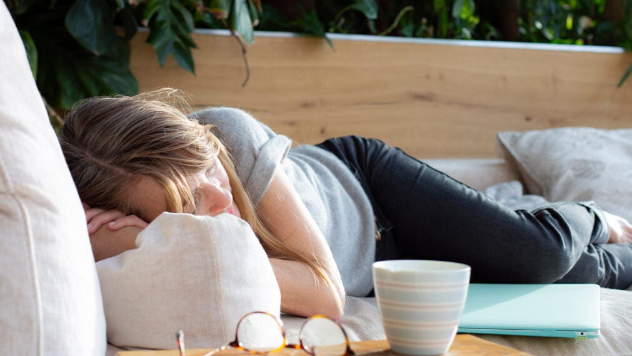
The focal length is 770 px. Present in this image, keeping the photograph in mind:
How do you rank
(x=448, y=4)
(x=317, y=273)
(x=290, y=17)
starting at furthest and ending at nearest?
(x=448, y=4) → (x=290, y=17) → (x=317, y=273)

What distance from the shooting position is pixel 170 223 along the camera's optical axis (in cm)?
86

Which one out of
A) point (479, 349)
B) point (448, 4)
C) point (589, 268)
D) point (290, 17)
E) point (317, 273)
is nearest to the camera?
point (479, 349)

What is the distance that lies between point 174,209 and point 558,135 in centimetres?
150

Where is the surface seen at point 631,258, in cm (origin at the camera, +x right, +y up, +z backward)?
(67, -17, -165)

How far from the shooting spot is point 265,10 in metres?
2.40

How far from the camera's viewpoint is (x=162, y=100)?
1.26 m

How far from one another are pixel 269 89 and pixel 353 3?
23.7 inches

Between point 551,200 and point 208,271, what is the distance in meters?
1.46

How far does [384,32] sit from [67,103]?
1.18m

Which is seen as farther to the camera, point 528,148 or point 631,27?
point 631,27

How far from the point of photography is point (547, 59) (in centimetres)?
266

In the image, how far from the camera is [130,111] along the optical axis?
1.08m

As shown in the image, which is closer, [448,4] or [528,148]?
[528,148]

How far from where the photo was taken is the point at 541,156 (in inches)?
85.3

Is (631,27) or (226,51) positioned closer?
(226,51)

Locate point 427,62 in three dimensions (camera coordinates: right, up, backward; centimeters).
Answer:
(37, 38, -251)

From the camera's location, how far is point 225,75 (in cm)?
223

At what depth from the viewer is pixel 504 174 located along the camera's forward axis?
2257 millimetres

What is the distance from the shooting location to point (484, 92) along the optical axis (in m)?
2.58

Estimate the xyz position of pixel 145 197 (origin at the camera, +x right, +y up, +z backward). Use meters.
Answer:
(-0.24, -0.03, -1.06)

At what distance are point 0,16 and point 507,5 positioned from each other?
2.41 metres

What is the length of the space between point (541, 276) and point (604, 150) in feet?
2.88
